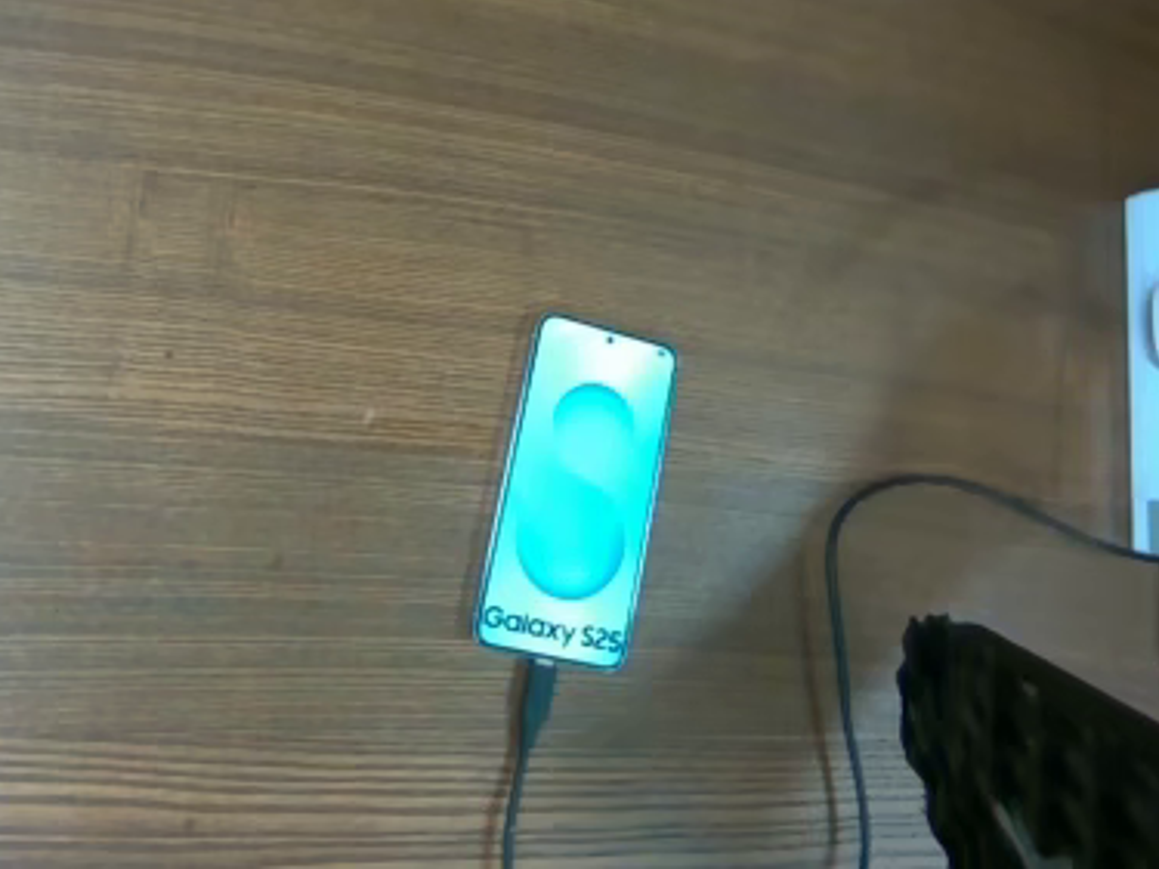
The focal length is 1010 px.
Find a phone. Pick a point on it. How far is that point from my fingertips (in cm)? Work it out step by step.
Where the fingertips would meet: pixel (447, 669), depth ≈ 9.5 cm
Phone: pixel (594, 409), depth ≈ 44.7 cm
Ahead = object depth − fingertip depth = 44.7 − 9.5 = 35.2 cm
Right of the fingertips ≈ 6.2 cm
Down from the fingertips ≈ 0.8 cm
Total distance = √(ahead² + right² + down²) = √(35.2² + 6.2² + 0.8²) = 35.8 cm
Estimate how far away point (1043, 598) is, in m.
0.515
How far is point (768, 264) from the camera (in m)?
0.494
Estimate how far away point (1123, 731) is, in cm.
7.2
